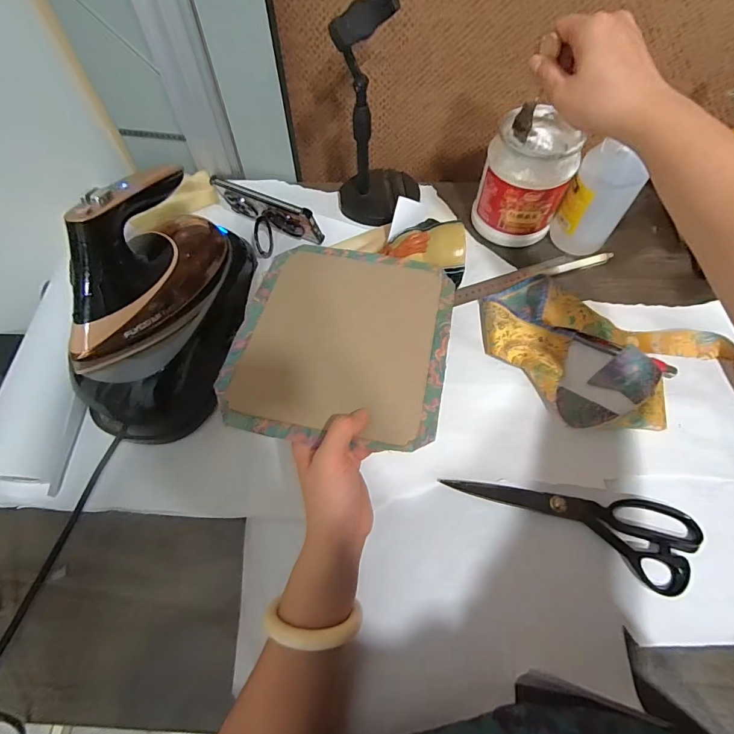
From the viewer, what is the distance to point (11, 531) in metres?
0.387

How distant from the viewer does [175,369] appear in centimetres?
41.4

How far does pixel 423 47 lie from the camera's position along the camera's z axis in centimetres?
52.3

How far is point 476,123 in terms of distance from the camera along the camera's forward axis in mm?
595

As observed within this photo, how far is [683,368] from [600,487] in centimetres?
18.4

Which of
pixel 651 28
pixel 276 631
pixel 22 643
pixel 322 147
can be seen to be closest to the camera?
pixel 276 631

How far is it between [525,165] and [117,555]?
613 millimetres

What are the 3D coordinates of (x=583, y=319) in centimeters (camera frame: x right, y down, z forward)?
(26.2, -5.8, 47.7)

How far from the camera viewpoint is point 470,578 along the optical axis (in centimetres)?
37.9

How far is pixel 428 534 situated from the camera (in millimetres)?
397

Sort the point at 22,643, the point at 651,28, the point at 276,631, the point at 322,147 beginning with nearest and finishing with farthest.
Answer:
the point at 276,631 → the point at 22,643 → the point at 651,28 → the point at 322,147

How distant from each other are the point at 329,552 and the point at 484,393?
0.261 metres

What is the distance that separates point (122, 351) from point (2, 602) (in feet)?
0.834

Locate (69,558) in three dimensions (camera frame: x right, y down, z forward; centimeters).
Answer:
(-28.8, 18.5, 38.0)

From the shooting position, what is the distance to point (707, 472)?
41.9cm

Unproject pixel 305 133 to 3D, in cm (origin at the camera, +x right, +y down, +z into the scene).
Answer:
(-9.9, -37.3, 63.0)

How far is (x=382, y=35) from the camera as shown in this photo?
1.698 ft

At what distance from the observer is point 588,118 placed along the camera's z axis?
32.5 centimetres

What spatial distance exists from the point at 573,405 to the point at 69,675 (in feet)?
1.831

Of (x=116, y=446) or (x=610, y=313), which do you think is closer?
(x=116, y=446)

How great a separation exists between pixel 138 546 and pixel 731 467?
0.619 metres

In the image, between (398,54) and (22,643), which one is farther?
(398,54)

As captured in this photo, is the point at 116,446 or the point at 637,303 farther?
the point at 637,303
